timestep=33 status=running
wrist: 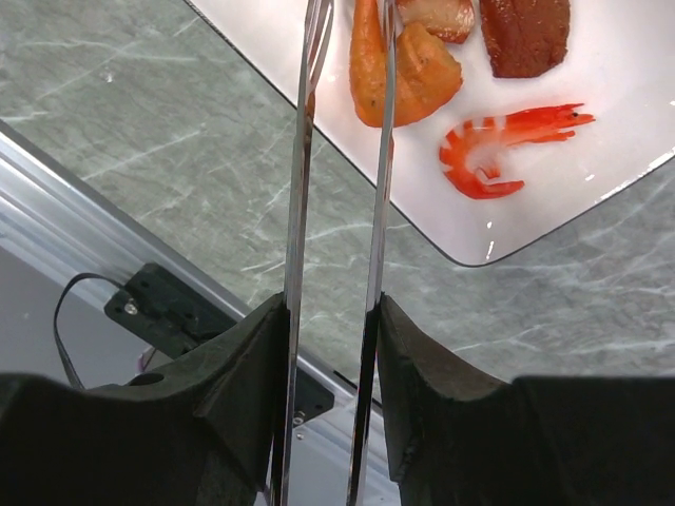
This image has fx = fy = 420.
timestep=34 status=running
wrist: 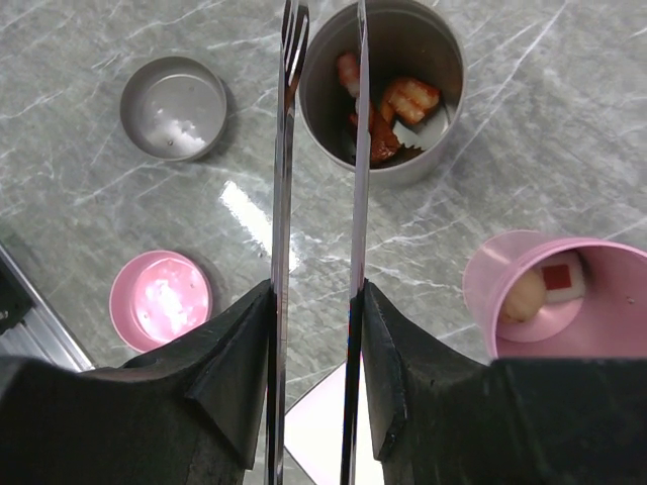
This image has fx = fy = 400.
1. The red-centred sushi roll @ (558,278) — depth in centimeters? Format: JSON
{"result_cm": 33.6}
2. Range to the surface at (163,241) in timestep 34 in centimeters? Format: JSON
{"result_cm": 45.4}
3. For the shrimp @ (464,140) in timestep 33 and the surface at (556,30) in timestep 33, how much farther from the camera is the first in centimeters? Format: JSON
{"result_cm": 3.6}
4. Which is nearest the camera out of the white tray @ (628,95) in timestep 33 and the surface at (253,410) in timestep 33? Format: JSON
{"result": "surface at (253,410) in timestep 33"}
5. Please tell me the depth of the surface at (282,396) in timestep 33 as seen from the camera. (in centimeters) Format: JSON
{"result_cm": 13.1}
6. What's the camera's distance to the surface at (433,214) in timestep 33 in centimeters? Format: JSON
{"result_cm": 23.7}
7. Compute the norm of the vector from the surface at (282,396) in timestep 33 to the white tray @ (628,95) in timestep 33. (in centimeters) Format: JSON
{"result_cm": 20.7}
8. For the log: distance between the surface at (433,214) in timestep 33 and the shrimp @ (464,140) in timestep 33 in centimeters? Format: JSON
{"result_cm": 4.4}
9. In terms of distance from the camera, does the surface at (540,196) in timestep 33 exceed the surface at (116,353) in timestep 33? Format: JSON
{"result": false}
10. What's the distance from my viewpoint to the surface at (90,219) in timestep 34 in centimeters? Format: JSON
{"result_cm": 47.4}
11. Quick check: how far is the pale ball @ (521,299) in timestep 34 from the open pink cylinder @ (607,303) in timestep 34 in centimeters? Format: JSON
{"result_cm": 6.3}
